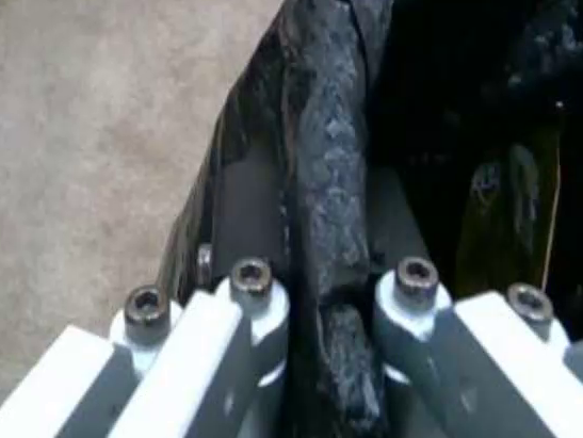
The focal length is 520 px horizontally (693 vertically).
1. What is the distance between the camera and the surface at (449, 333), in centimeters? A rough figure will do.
8 centimeters
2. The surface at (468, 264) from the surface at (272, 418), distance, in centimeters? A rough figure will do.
16 centimeters
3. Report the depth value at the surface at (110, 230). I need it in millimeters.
546 millimeters
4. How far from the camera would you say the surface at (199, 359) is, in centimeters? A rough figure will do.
8 centimeters
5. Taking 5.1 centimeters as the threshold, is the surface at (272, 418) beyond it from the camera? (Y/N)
Y
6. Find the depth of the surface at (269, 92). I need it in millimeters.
115 millimeters
